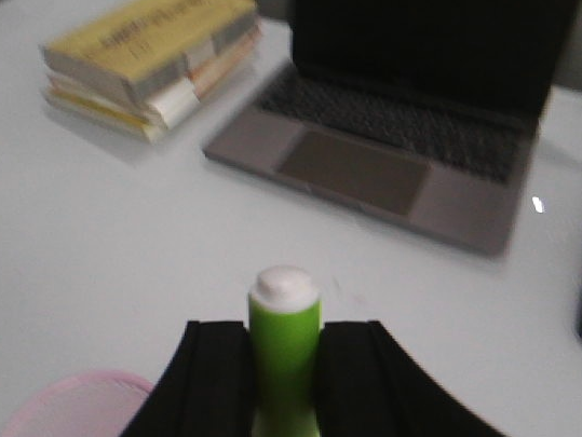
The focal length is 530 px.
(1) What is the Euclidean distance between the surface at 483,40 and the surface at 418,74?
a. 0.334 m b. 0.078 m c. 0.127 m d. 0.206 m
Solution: b
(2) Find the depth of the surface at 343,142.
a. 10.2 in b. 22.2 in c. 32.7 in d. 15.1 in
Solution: b
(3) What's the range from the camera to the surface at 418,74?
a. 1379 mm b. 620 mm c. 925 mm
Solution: b
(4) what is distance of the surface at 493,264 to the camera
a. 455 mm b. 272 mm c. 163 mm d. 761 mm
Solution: a
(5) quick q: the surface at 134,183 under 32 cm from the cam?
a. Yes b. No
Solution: b
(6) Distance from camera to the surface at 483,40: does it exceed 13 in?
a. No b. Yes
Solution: b
